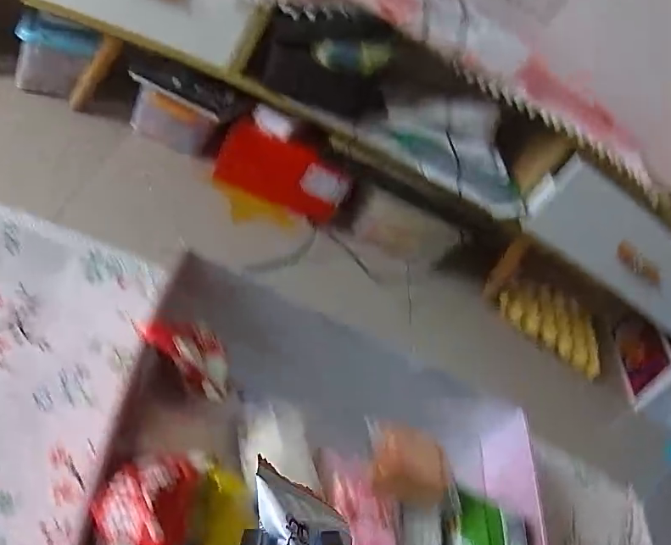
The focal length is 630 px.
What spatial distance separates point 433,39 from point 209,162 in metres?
0.440

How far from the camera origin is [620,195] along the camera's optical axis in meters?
0.996

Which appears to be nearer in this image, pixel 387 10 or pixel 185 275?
pixel 185 275

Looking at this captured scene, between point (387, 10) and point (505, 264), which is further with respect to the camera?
point (505, 264)

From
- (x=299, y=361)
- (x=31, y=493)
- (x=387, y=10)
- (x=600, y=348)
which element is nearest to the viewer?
(x=31, y=493)

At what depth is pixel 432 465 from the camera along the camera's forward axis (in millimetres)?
296

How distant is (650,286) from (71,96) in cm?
110.9

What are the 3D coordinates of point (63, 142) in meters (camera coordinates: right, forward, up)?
(-0.432, 0.949, 0.227)

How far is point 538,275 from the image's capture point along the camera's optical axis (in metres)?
1.341

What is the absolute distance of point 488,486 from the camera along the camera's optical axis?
38.4cm

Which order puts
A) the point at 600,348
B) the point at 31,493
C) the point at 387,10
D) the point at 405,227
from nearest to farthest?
the point at 31,493 → the point at 387,10 → the point at 405,227 → the point at 600,348

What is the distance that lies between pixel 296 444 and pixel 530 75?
86.4cm

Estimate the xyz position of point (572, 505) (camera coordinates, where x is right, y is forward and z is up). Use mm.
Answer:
(180, 425, -166)

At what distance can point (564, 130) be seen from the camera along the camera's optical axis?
97.5cm

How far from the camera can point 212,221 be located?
0.982m

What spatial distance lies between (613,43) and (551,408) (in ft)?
2.428

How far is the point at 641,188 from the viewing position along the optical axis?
1.009 meters

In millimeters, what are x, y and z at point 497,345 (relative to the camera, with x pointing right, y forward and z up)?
(303, 1151, -129)

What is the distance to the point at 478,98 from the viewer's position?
3.424 feet

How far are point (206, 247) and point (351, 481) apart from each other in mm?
683

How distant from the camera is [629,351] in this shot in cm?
139.3

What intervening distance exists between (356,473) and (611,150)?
89.2 cm

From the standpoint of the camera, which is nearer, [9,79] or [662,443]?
[9,79]
